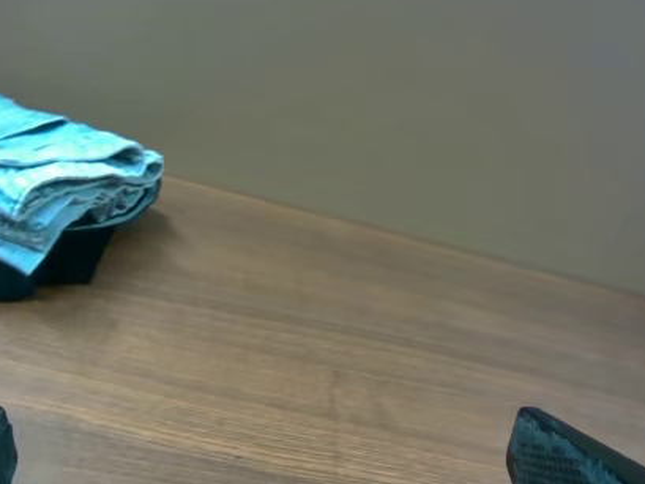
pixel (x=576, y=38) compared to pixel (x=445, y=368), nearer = Pixel (x=445, y=368).
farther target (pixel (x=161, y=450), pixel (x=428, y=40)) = Pixel (x=428, y=40).
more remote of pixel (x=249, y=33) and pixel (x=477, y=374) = Pixel (x=249, y=33).
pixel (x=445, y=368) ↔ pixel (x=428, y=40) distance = 13.1 inches.
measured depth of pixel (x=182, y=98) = 22.2 inches.
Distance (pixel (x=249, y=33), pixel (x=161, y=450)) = 16.7 inches.
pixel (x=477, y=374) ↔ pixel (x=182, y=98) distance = 16.3 inches.
